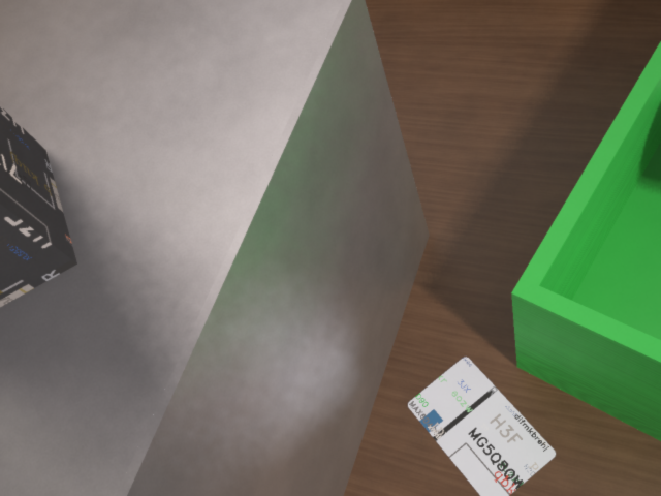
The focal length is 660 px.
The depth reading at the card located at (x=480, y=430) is 43.5 centimetres.
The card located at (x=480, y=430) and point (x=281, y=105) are 26.3 centimetres apart.
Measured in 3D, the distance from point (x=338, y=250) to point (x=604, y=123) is 29.1 centimetres.
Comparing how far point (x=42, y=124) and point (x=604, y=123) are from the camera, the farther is point (x=604, y=123).
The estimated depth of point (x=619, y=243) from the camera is 46.9 centimetres.
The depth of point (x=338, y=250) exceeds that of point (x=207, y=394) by 9.5 centimetres.
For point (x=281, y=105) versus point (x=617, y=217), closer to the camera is point (x=281, y=105).
